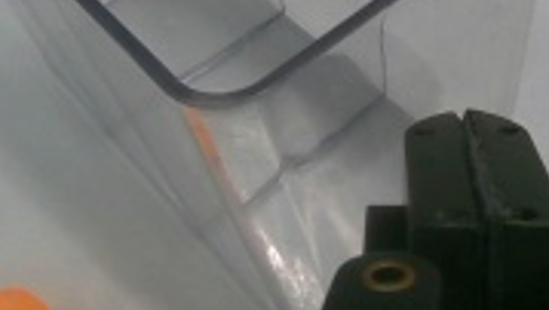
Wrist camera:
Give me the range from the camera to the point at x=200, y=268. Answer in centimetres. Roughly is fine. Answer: 16 cm
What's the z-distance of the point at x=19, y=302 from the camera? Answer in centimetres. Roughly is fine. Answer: 14 cm
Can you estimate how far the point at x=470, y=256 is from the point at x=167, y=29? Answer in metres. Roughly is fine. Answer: 0.14 m
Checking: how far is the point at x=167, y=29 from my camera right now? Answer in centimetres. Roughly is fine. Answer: 20 cm
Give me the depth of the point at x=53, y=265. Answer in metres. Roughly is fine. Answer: 0.17 m
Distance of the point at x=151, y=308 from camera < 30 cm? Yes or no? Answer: yes
